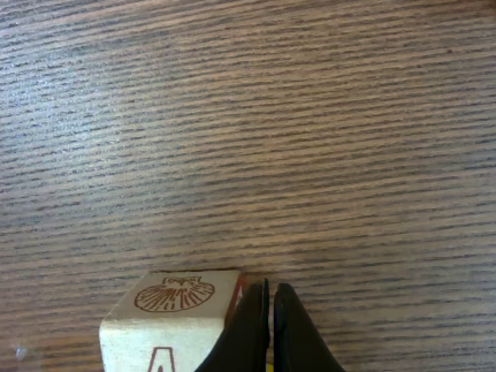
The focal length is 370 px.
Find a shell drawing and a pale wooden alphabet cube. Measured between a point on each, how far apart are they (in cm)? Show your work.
Shell drawing: at (180, 293), depth ≈ 9.9 cm
Pale wooden alphabet cube: at (162, 326), depth ≈ 8.5 cm
Offset across the image ≈ 0.3 cm
Depth offset = 9.9 − 8.5 = 1.4 cm
Distance = √(offset across the image² + depth offset²) = √(0.3² + 1.4²) = 1.4 cm
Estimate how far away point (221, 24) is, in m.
0.104
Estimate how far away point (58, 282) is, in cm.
11.9
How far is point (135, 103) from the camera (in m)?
0.109
